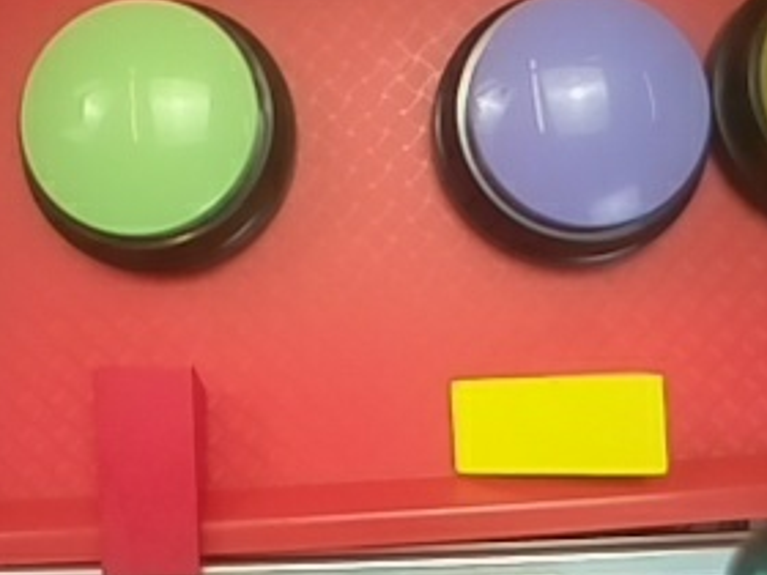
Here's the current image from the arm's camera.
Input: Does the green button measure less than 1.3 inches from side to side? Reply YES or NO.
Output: NO
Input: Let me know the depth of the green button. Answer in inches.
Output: Estimated at 11.2 inches.
